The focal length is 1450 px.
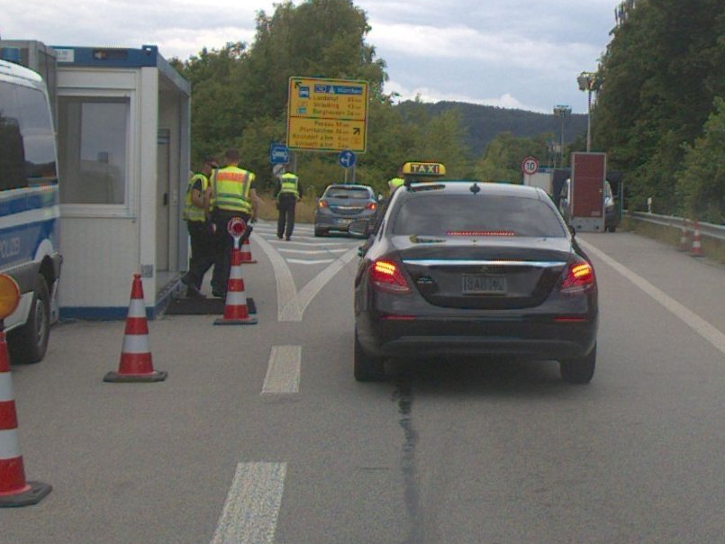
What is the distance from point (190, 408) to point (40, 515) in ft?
10.3

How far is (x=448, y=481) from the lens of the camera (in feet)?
25.2

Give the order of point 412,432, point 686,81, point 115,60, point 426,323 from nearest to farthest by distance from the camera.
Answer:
point 412,432
point 426,323
point 115,60
point 686,81

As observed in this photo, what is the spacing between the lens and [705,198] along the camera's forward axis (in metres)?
34.7

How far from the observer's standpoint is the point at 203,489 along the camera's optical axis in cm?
739

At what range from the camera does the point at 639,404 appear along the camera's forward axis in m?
9.94

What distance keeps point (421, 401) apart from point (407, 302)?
0.66 meters

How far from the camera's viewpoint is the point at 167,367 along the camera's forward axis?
11.6m

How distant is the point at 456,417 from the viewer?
383 inches

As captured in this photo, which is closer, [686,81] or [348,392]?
[348,392]

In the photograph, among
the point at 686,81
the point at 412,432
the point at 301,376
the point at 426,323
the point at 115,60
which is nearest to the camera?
the point at 412,432

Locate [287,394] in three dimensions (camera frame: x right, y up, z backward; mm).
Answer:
(-520, -822, -10542)

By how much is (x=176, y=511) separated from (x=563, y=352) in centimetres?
385

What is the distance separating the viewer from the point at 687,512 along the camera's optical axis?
6742 millimetres

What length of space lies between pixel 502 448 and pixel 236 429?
5.63 ft

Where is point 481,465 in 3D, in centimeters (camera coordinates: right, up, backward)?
(65, -100, -796)

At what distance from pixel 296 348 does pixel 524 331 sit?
12.1 ft

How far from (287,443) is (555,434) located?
1631 millimetres

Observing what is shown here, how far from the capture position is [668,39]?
5133 centimetres

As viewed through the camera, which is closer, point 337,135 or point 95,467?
point 95,467

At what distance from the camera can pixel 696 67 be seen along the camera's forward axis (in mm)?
50120

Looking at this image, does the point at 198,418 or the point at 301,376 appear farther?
the point at 301,376

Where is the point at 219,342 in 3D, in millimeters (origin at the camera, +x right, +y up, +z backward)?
(-1314, -622, -13803)
